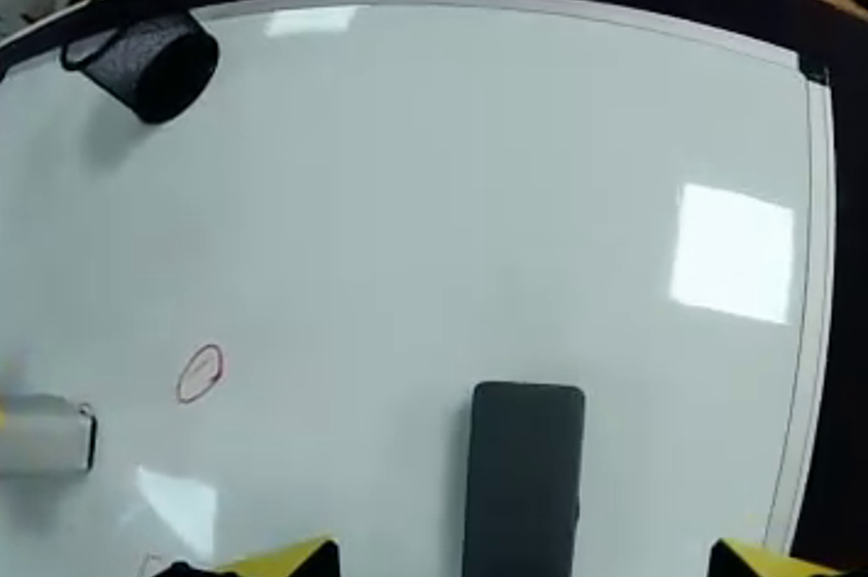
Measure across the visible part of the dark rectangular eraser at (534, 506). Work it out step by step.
Real span ≈ 4.7 cm
Edges: (467, 502), (577, 509)
Span in pixels = √((577 − 467)² + (509 − 502)²) = 110 px
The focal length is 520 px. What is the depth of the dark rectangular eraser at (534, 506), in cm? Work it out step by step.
Depth = focal length × real span / span in pixels = 520 × 4.7 / 110 = 22.2 cm
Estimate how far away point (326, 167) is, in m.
0.271
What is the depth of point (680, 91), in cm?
26.4
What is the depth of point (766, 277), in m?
0.251
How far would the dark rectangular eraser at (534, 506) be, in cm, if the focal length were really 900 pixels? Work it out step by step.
Depth = focal length × real span / span in pixels = 900 × 4.7 / 110 = 38.5 cm
